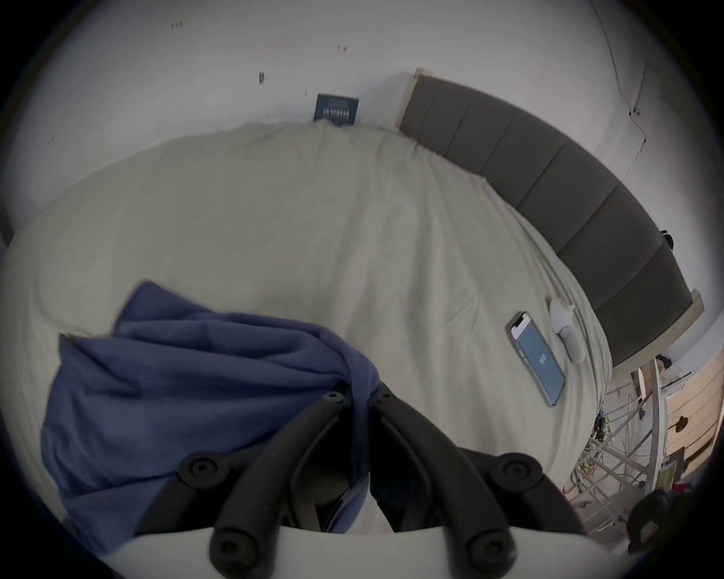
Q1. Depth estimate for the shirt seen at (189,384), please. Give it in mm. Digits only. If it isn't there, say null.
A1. 93

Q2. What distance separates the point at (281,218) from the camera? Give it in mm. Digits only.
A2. 180

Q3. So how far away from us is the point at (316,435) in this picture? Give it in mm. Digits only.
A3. 62

